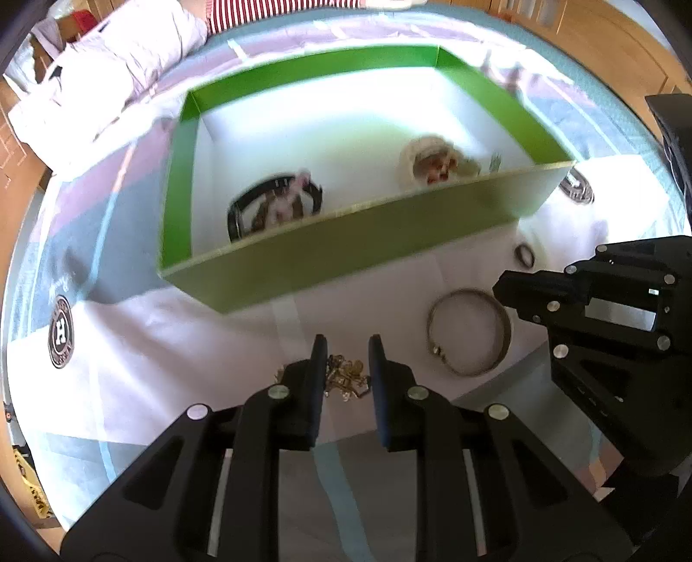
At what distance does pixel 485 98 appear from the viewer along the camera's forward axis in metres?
0.191

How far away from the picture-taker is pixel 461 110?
0.767ft

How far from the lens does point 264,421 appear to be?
0.064 meters

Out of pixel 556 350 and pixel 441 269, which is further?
pixel 441 269

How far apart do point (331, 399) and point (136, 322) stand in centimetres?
16.8

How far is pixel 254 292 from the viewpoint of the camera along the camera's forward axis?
0.155m

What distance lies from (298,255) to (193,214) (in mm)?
93

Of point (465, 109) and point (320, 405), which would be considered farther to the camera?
point (465, 109)

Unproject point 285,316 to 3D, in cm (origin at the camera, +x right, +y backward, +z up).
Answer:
(-3.9, -16.8, -2.6)

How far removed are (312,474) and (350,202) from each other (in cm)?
19.3

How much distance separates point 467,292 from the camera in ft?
0.560

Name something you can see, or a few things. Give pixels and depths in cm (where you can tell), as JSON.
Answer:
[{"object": "open green box", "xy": [346, 255], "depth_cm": 15.1}, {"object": "large metal bangle", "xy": [470, 332]}, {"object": "bed cover", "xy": [130, 346], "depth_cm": 15.4}, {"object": "small dark ring", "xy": [524, 255]}]

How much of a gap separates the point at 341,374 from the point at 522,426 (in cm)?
8.8

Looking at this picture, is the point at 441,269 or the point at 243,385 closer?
the point at 243,385

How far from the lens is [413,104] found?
0.257 meters

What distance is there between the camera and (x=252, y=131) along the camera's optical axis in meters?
0.243

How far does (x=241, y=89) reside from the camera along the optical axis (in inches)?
7.89

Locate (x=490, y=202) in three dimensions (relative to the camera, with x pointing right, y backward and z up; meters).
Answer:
(0.092, -0.147, 0.046)
